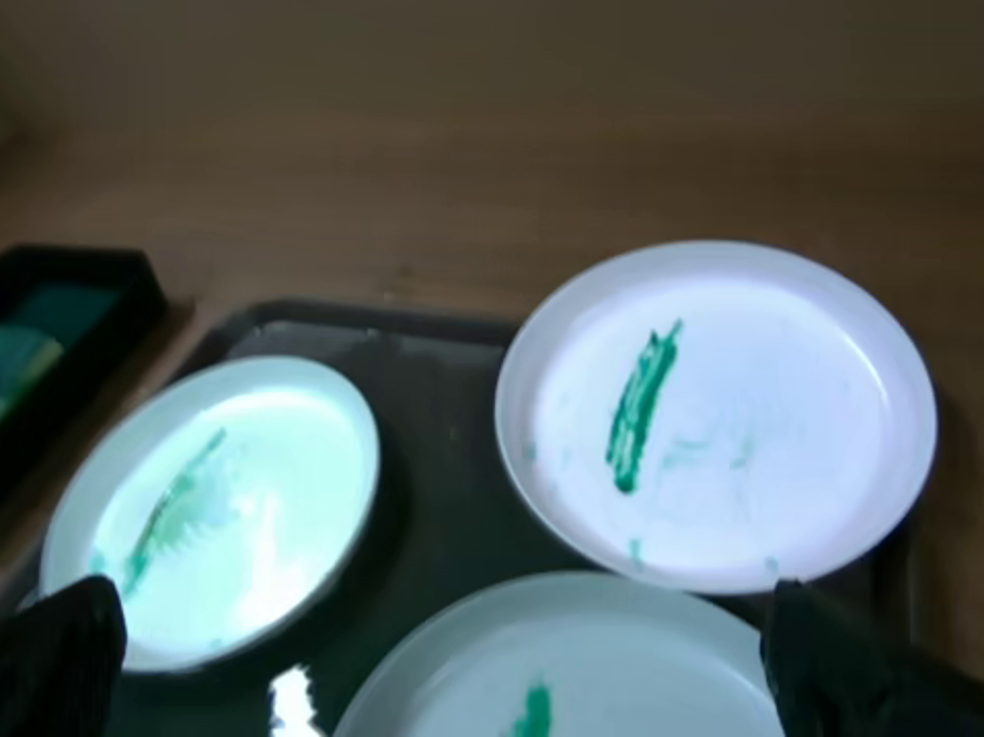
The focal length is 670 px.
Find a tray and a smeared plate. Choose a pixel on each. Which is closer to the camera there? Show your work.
Tray: pixel (420, 358), depth ≈ 40.5 cm
Smeared plate: pixel (722, 471), depth ≈ 29.8 cm
Compare the depths: 29.8 < 40.5
Answer: smeared plate
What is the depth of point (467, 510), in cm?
32.4
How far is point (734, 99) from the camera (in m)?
0.508
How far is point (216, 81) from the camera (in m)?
0.704
